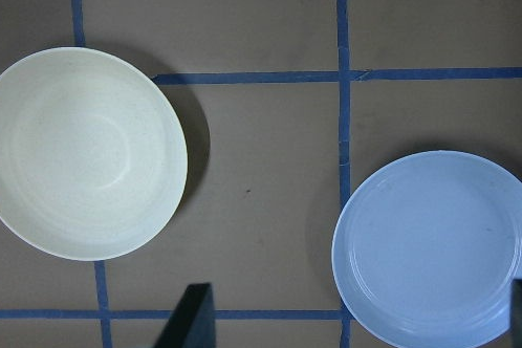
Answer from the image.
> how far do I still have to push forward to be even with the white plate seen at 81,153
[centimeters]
It's 30.8 centimeters.
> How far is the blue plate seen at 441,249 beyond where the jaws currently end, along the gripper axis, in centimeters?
30.6 centimeters or so.
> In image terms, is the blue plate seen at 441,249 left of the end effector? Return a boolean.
False
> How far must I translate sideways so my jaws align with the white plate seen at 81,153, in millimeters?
245 millimeters left, roughly.
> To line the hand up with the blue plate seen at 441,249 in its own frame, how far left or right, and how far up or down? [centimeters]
Move 10.3 centimeters right and 10.7 centimeters down.
